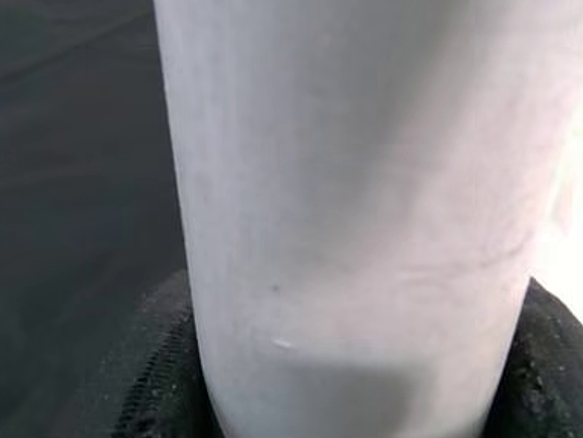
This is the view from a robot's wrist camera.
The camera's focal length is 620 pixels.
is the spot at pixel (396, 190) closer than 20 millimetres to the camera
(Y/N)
N
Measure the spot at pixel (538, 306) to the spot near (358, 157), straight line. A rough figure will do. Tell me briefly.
roughly 34 millimetres
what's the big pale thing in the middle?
it's a smooth, whitish, rounded object that narrows toward the bottom, but it's hard to say exactly what it is.
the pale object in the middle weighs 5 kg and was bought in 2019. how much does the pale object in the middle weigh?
it weighs 5 kg.
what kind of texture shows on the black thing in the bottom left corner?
small ridges in a row
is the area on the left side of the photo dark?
yes, it's dark
